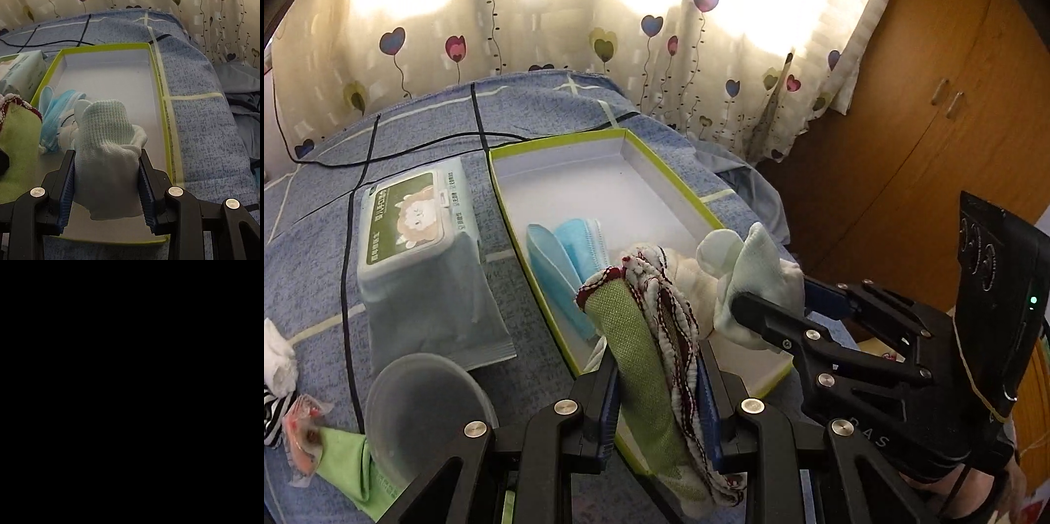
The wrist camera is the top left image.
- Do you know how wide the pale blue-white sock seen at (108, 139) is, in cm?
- about 3.5 cm
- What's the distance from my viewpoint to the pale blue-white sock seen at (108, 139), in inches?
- about 4.2 in
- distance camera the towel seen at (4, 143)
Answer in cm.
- about 11.7 cm
